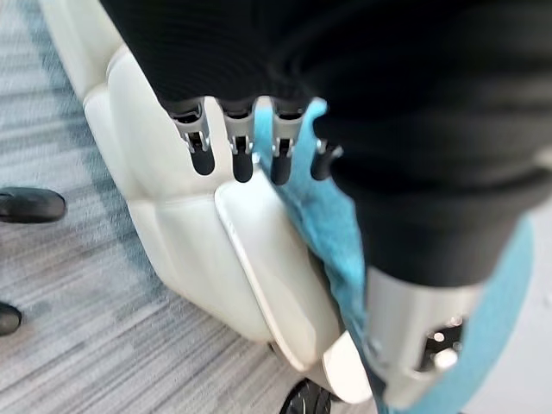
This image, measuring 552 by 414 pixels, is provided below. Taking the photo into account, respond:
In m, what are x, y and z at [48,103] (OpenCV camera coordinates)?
(-0.447, -0.230, 0.513)

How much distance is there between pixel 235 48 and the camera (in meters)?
0.06

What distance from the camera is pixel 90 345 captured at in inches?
23.22

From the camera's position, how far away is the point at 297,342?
1.156 feet

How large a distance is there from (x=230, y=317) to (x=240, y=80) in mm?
395

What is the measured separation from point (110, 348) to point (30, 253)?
0.27m

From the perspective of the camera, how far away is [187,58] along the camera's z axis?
0.07m

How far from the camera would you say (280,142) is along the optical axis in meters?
0.14

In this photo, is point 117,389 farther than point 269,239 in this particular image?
Yes

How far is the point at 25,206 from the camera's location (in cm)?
47.3

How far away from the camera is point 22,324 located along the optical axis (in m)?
0.51

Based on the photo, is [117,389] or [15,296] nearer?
[15,296]

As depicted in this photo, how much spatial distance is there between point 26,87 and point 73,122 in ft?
0.29

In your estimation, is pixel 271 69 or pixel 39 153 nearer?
pixel 271 69

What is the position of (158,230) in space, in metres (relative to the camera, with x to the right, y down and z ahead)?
(-0.214, 0.013, 0.466)

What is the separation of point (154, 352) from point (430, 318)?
78.0 centimetres

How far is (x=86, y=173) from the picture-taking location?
0.56m
